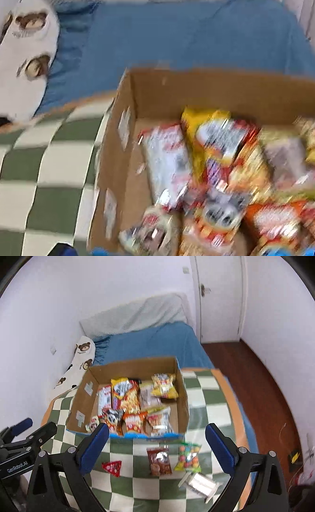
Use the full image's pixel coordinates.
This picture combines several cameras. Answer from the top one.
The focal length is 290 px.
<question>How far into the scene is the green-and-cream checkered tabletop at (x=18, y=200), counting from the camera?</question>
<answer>Roughly 39.4 cm.</answer>
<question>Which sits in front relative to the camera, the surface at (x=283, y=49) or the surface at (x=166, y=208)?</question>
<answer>The surface at (x=166, y=208).</answer>
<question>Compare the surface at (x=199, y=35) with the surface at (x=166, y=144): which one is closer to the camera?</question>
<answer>The surface at (x=166, y=144).</answer>
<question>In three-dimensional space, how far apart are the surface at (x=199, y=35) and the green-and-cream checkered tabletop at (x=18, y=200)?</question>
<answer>Roughly 114.1 cm.</answer>
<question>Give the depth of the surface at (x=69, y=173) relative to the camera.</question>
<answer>Roughly 41.0 cm.</answer>
